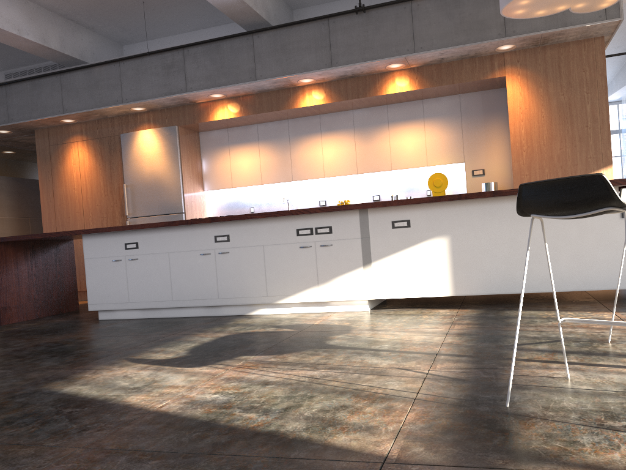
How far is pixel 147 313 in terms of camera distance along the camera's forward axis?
18.3 ft

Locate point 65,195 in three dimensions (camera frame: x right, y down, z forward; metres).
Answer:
(-4.17, -0.79, 8.34)

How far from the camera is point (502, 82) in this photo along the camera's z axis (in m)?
6.69

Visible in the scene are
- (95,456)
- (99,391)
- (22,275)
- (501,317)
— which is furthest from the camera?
(22,275)

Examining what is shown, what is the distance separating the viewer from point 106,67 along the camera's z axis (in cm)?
745

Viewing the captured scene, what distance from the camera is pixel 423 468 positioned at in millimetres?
1553

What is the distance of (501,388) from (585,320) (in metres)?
0.44

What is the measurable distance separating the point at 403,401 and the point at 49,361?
2.63m

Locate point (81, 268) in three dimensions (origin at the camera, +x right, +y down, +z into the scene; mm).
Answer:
(-3910, 329, 8299)

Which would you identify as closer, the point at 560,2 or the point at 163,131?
the point at 560,2

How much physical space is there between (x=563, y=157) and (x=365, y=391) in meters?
4.92

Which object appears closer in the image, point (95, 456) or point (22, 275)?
point (95, 456)

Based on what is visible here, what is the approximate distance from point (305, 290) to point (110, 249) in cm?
218

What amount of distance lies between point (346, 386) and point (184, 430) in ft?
2.47

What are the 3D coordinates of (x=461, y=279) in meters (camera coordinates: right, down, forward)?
(1.07, 0.28, 4.59)

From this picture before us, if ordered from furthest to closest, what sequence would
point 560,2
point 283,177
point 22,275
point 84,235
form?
point 283,177, point 22,275, point 84,235, point 560,2

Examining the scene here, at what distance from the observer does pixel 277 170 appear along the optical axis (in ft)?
25.9

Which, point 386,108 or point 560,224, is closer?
point 560,224

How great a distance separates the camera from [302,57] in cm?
663

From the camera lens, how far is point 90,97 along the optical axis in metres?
7.55

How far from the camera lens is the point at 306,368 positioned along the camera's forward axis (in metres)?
2.87

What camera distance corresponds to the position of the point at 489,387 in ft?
7.49

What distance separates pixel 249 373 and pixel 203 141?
6.03 meters
